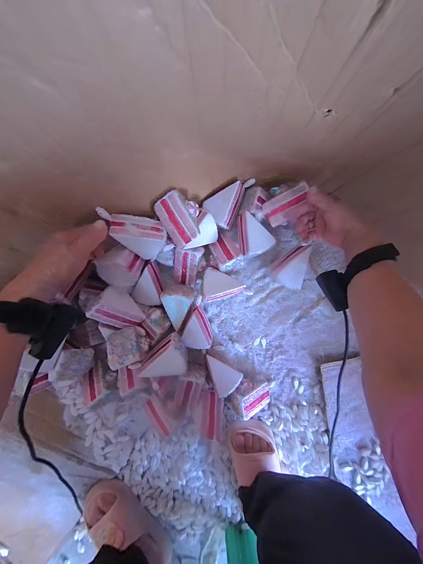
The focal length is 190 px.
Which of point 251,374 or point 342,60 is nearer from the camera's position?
point 342,60

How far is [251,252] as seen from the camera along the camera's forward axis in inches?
15.07

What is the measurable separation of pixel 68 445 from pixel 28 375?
0.643ft

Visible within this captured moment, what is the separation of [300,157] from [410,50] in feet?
0.581

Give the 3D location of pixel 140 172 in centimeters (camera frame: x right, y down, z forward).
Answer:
(-10.3, -16.0, 27.7)

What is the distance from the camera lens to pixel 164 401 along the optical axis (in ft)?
1.435

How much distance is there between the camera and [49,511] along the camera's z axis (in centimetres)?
45.5

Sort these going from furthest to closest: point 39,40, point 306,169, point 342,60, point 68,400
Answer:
point 68,400
point 306,169
point 342,60
point 39,40

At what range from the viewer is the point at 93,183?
0.892 ft

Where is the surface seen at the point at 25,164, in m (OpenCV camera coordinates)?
(-0.206, -0.130, 0.210)

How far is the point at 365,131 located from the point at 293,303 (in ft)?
1.051

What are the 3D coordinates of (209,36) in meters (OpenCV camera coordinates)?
(-0.002, -0.200, 0.154)

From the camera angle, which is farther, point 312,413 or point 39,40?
point 312,413

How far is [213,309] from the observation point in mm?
453

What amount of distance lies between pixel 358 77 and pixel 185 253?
1.021 feet

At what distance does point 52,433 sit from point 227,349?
42.2cm

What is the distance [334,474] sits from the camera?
1.552 ft

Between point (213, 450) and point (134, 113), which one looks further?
point (213, 450)

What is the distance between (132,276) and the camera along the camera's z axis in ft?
1.108

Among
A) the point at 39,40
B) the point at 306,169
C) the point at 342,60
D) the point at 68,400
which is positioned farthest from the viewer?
the point at 68,400

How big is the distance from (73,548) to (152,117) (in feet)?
3.162

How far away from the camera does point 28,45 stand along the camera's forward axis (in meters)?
0.141

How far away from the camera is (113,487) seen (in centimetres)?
45.5
